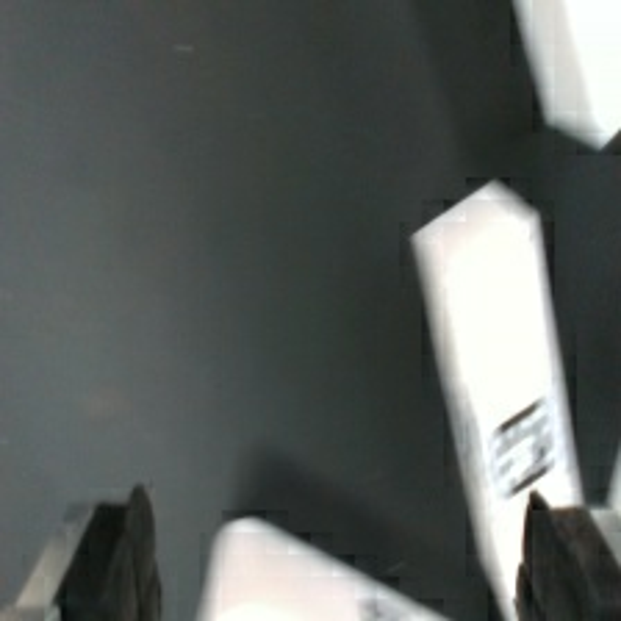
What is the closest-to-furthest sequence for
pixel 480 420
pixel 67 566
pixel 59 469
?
pixel 67 566 < pixel 480 420 < pixel 59 469

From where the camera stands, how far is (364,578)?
0.673 feet

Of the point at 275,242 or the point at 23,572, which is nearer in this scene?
the point at 275,242

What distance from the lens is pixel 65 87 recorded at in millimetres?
151

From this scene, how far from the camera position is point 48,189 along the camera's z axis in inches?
6.22

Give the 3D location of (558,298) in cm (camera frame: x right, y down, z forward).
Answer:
(10.1, -0.2, 18.3)

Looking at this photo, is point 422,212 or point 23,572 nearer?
point 422,212

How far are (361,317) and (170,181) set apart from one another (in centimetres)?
7.9

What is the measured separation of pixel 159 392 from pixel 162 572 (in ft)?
0.166

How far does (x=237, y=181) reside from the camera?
0.163 m

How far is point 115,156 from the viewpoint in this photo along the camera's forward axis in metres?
0.157

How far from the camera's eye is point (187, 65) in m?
0.153

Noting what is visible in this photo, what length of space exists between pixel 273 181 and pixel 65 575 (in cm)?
11.0

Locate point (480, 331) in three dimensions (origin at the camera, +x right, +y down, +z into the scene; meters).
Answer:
(0.059, 0.005, 0.155)

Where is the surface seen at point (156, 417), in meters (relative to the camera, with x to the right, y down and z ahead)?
(-0.065, 0.026, 0.180)

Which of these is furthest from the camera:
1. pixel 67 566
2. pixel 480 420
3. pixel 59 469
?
pixel 59 469

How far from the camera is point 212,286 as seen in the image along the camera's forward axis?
17.0 centimetres

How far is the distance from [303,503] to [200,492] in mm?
45

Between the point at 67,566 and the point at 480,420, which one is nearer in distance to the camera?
the point at 67,566

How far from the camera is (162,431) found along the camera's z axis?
0.182 metres

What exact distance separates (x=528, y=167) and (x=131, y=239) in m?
0.152

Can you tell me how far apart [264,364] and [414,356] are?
62mm

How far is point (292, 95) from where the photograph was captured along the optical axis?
0.158m
